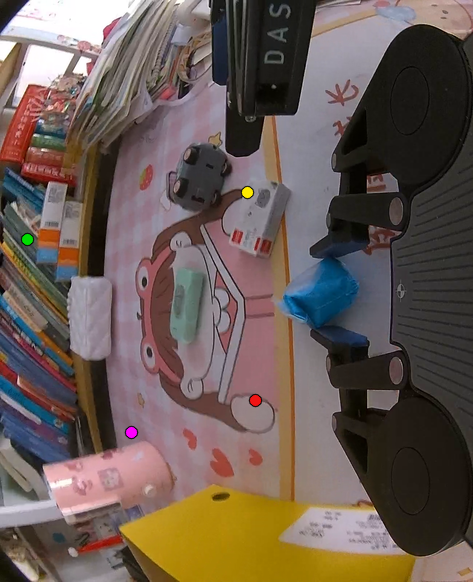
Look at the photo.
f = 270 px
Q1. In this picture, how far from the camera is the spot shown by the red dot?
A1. Somewhere near 20.1 cm.

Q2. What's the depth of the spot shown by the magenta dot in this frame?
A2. Depth: 35.4 cm.

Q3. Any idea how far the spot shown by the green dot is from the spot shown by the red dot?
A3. Estimated: 48.4 cm.

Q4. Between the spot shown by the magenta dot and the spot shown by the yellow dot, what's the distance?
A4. That's roughly 38.6 cm.

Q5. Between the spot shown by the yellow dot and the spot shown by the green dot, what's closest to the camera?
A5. Pretty sure it's the spot shown by the yellow dot.

